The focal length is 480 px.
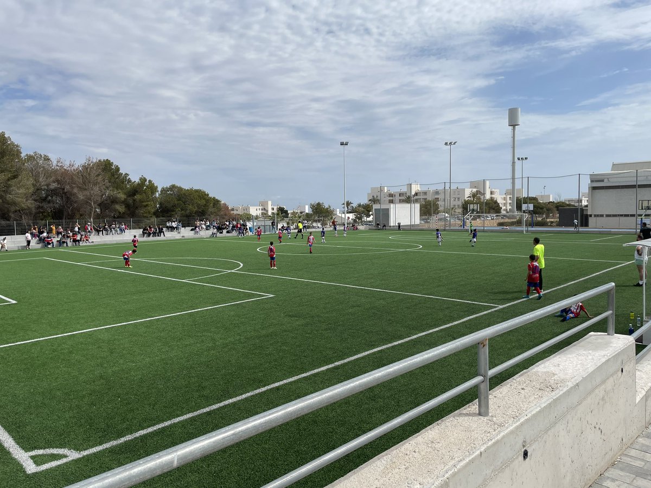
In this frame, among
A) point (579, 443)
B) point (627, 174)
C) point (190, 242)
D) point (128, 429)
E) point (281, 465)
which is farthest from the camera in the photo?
point (627, 174)

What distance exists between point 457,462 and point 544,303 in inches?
478

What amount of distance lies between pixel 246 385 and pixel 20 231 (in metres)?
50.5

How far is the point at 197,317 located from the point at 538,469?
1059 cm

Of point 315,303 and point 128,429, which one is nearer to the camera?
point 128,429

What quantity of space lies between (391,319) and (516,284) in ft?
23.6

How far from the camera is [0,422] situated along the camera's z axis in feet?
21.6

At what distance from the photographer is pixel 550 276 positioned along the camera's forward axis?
19.0 meters

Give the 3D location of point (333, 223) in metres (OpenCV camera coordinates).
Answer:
(0.89, -2.22, 51.22)

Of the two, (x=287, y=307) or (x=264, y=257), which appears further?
(x=264, y=257)

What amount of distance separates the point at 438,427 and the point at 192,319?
10268 millimetres

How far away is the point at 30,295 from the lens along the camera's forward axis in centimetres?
1722

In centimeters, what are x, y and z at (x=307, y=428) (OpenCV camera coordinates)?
(-22, 234, 612)

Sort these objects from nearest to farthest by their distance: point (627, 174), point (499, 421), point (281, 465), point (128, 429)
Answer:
point (499, 421), point (281, 465), point (128, 429), point (627, 174)

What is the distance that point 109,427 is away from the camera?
6.35 m

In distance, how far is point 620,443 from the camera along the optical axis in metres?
4.72

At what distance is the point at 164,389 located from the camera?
7648mm

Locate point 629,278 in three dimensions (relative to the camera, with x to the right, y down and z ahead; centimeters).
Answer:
(1119, 129, 1773)

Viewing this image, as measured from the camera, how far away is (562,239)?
39812 millimetres

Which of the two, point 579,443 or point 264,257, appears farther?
point 264,257

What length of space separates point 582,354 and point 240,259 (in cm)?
2482

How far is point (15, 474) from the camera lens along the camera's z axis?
524 centimetres

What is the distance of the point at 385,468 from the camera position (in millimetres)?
2871
